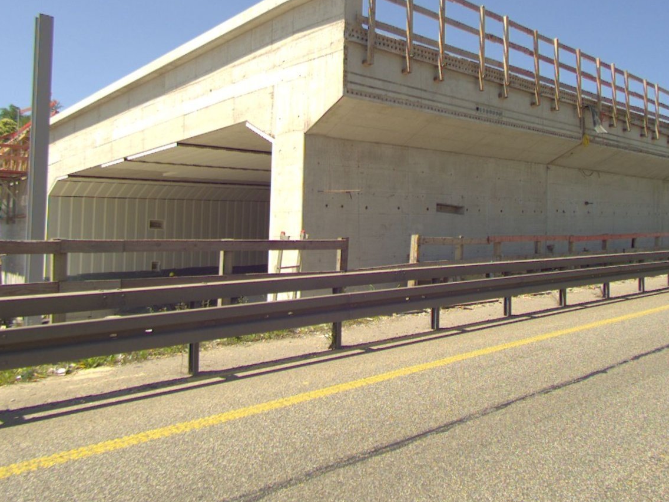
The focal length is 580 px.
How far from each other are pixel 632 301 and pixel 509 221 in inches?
225

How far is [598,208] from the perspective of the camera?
70.4ft

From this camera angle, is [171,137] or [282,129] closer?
[282,129]

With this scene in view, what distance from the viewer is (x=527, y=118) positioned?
15745 millimetres

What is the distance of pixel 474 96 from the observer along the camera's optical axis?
14.1 m

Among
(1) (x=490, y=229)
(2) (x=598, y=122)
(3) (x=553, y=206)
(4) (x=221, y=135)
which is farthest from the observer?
(3) (x=553, y=206)

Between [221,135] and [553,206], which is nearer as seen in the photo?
[221,135]

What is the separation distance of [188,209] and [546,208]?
1720cm

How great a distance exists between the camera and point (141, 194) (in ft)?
88.2

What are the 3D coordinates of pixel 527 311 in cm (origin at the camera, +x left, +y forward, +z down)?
(-331, 1039, 100)

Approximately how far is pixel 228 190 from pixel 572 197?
16.4 m

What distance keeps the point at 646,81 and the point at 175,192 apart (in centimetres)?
2007

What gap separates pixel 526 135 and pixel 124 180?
1652cm

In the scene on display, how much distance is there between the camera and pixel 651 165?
2342 centimetres

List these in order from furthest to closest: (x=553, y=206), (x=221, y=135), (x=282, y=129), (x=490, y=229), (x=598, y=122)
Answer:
1. (x=553, y=206)
2. (x=598, y=122)
3. (x=490, y=229)
4. (x=221, y=135)
5. (x=282, y=129)

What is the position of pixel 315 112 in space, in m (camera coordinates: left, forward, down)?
(0.39, 11.69, -2.69)

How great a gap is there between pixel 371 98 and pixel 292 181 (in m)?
2.29

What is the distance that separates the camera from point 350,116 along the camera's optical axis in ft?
39.1

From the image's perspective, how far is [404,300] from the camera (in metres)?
7.62

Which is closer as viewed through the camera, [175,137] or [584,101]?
[175,137]

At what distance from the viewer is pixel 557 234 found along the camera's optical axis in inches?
761

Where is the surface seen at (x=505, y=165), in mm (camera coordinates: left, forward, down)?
(-4932, 17188, -2377)

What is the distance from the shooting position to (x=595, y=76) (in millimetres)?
18400
